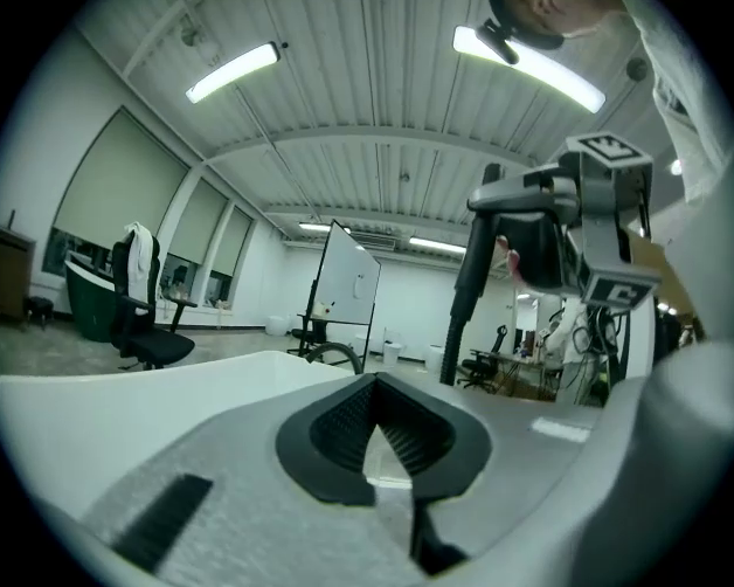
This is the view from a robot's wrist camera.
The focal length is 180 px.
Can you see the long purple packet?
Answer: No
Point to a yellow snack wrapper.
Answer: I can't answer that: there isn't a yellow snack wrapper in the photo.
